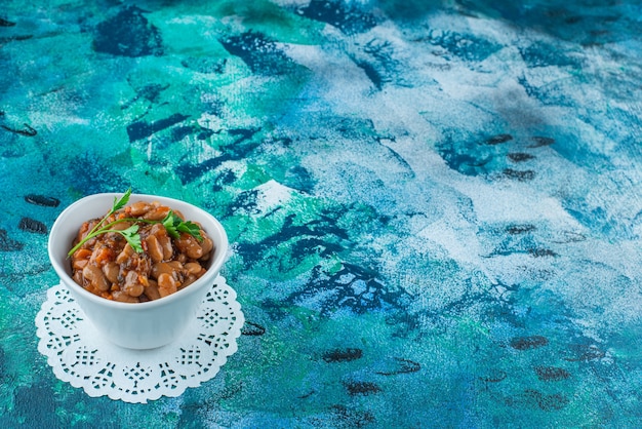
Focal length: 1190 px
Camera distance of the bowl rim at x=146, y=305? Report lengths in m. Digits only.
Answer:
0.677
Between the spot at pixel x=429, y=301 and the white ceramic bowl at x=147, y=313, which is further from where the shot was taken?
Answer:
spot at pixel x=429, y=301
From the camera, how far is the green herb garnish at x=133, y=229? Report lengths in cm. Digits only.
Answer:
70.1
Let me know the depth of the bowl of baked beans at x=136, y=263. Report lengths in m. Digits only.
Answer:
0.688
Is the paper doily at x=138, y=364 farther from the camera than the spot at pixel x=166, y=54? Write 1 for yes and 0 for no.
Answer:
0
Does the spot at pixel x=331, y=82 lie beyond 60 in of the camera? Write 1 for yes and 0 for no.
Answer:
0
